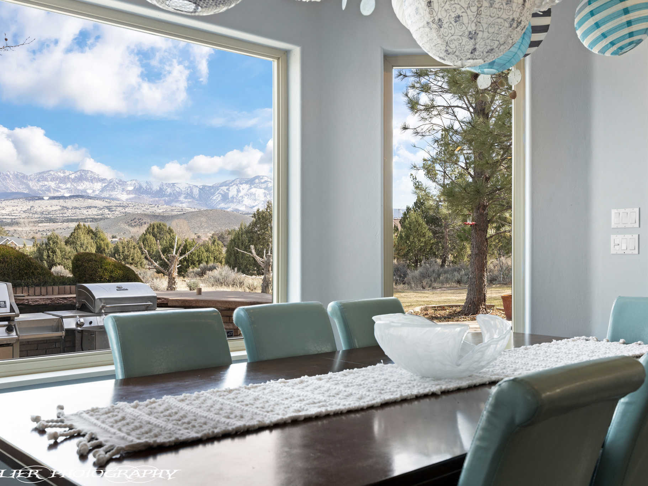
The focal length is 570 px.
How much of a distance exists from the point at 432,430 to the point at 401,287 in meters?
2.55

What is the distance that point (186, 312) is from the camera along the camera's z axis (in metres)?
1.97

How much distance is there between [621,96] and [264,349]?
2.49 metres

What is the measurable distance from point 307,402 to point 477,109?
2.77 metres

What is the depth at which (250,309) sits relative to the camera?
6.91ft

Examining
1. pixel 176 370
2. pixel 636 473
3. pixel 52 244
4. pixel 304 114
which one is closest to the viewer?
pixel 636 473

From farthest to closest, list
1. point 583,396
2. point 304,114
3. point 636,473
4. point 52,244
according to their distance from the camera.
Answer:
point 304,114
point 52,244
point 636,473
point 583,396

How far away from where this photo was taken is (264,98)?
12.0 ft

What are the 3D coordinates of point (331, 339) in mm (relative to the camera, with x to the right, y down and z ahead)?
(30, 384, 2264)

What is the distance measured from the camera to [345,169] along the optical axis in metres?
3.59

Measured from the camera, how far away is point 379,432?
1.12m

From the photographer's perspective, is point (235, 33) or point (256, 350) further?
point (235, 33)

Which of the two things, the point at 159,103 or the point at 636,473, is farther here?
the point at 159,103

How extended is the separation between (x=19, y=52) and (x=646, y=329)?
317 cm

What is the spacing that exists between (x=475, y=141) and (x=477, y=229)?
0.56 meters

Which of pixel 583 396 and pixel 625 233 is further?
pixel 625 233

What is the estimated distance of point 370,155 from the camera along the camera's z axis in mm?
3573

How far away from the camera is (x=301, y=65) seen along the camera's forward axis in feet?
11.7

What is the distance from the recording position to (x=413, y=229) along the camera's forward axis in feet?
12.1

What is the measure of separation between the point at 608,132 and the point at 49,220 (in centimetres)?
307

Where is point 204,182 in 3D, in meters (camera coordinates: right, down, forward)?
(-0.72, -0.37, 3.44)

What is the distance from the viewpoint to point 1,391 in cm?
258

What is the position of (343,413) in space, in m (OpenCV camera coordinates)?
(0.04, 0.38, 1.27)
